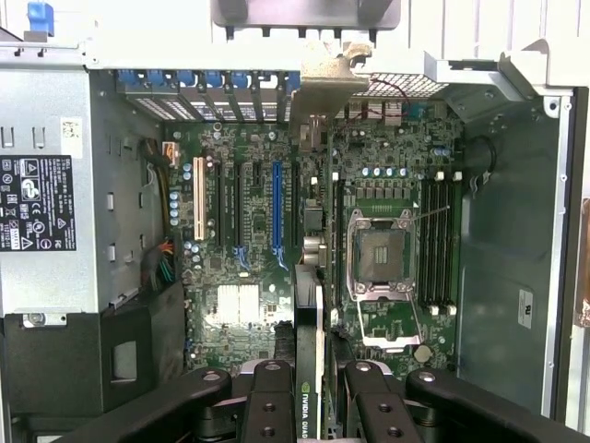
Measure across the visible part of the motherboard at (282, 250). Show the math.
True size ≈ 30.7 cm
Endpoints: (181, 259), (458, 237)
Size in pixels = sqrt((458 - 181)^2 + (259 - 237)^2) = 278 px
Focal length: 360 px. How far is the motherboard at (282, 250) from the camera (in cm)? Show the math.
Depth = focal length * true size / size in pixels = 360 * 30.7 / 278 = 39.8 cm
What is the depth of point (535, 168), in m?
0.282
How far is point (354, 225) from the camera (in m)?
0.399
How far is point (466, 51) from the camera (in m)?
0.412
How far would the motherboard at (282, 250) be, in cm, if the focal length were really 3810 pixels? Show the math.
Depth = focal length * true size / size in pixels = 3810 * 30.7 / 278 = 420.7 cm
